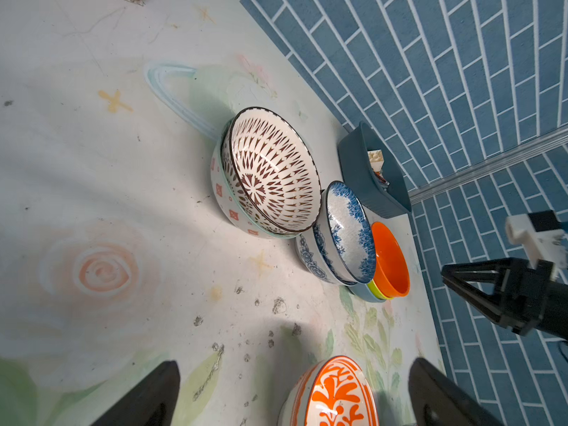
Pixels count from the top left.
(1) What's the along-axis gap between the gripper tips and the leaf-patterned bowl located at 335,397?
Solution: about 86 millimeters
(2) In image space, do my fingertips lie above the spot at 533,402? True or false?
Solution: true
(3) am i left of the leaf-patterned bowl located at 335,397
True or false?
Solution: true
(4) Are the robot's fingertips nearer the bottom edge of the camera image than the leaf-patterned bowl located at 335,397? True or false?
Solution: false
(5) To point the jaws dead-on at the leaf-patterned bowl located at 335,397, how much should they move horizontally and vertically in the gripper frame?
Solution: right by 45 millimeters, down by 173 millimeters
